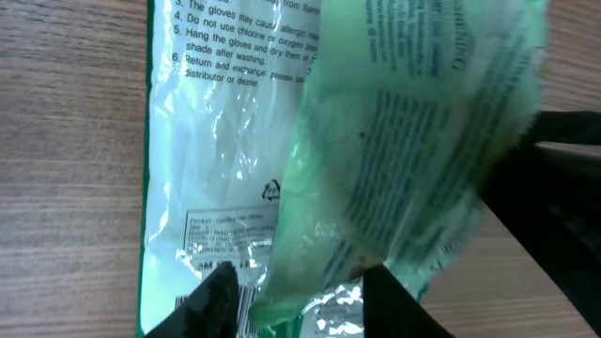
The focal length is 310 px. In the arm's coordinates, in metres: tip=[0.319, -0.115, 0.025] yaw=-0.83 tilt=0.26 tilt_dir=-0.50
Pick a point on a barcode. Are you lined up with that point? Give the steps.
Barcode: at (247, 291)
Spot straight below the gripper: (290, 256)
Offset right in the picture: about -0.015 m
Offset up in the picture: about -0.024 m
Picture right, in the arm's axes = (cos(yaw), sin(yaw)) = (cos(-0.83), sin(-0.83)) = (0.675, -0.738)
Picture up, in the arm's axes = (-sin(yaw), cos(yaw)) = (0.738, 0.675)
Move = offset right * picture right + offset up * picture up = -0.015 * (0.675, -0.738) + (-0.024) * (0.738, 0.675) = (-0.028, -0.005) m
Goal = tip + move = (0.319, -0.115) + (-0.028, -0.005) = (0.291, -0.120) m
Distance to move = sqrt((-0.028)^2 + (-0.005)^2) = 0.028 m
Lined up (within 0.02 m)? 0.028 >= 0.02, so no
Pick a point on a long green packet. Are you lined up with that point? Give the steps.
Long green packet: at (420, 103)
Spot straight below the gripper: (290, 256)
Offset right in the picture: about 0.037 m
Offset up in the picture: about 0.052 m
Picture right, in the arm's axes = (cos(yaw), sin(yaw)) = (cos(-0.83), sin(-0.83)) = (0.675, -0.738)
Picture up, in the arm's axes = (-sin(yaw), cos(yaw)) = (0.738, 0.675)
Move = offset right * picture right + offset up * picture up = 0.037 * (0.675, -0.738) + 0.052 * (0.738, 0.675) = (0.063, 0.008) m
Goal = tip + move = (0.319, -0.115) + (0.063, 0.008) = (0.382, -0.107) m
Distance to move = sqrt(0.063^2 + 0.008^2) = 0.064 m
Lined up (within 0.02 m)? 0.064 >= 0.02, so no
